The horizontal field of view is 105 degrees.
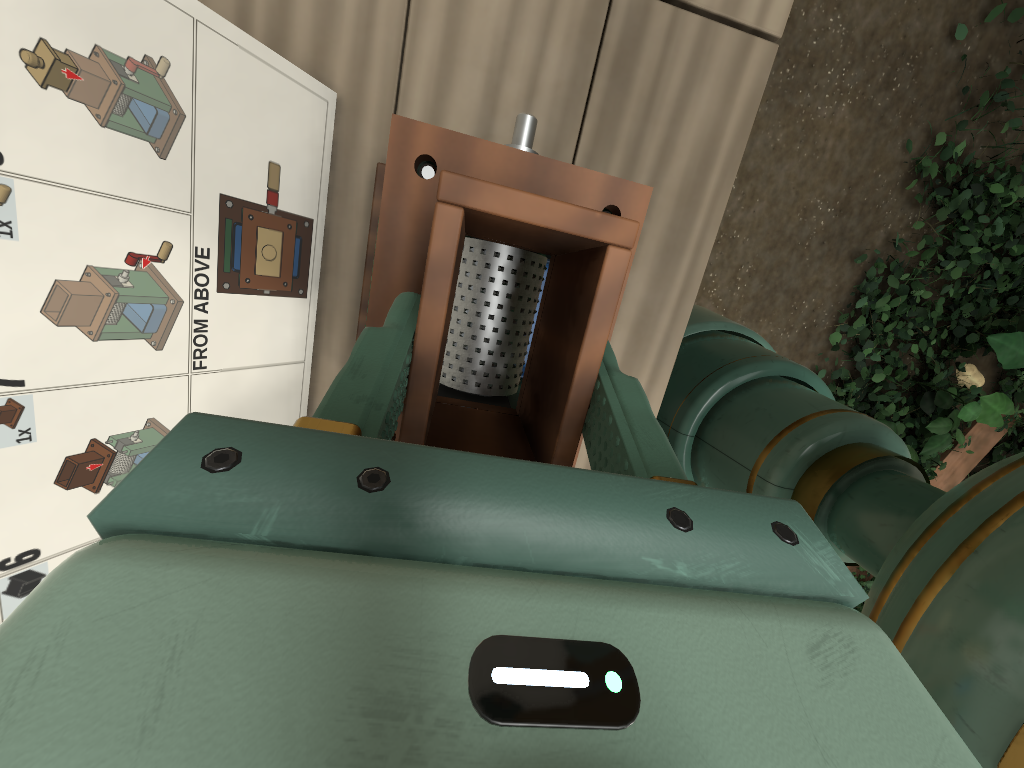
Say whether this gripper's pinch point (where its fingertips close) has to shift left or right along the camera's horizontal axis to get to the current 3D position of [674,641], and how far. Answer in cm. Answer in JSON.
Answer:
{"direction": "right", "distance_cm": 2.4}

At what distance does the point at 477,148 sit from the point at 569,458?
0.437 ft

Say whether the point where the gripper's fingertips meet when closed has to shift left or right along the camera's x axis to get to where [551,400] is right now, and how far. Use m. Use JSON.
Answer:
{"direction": "right", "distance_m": 0.018}

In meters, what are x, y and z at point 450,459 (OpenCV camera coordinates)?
(-0.010, 0.013, 0.065)

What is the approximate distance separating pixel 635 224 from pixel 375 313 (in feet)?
0.389

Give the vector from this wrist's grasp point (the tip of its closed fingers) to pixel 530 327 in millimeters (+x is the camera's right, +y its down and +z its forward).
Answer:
(15, -15, 86)

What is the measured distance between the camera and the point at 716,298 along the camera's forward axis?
116.7cm

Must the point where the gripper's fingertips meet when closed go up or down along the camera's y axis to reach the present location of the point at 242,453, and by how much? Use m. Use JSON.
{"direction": "down", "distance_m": 0.029}

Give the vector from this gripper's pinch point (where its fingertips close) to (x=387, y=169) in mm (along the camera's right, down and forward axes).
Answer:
(-48, -70, 12)

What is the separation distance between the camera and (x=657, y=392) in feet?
1.296

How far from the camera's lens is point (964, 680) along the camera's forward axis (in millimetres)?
198

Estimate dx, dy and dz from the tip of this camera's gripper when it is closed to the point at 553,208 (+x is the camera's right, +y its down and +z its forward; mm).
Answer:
(16, -30, -43)

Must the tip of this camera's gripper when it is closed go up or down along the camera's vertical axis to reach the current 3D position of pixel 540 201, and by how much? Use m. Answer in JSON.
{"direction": "up", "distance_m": 0.031}

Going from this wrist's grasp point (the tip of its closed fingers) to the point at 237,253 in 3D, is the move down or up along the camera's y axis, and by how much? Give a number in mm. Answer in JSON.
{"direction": "up", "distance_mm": 69}

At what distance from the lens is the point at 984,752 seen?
19.0 cm

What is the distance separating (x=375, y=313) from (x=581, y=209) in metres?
0.108

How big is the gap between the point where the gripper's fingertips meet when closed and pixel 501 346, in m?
0.072

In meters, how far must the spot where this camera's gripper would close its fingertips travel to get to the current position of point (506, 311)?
0.070

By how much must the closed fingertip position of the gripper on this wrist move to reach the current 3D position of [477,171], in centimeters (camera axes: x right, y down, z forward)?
(-1.1, -7.2, 1.6)

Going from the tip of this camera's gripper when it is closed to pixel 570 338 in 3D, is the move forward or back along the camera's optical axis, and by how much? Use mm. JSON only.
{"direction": "back", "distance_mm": 18}
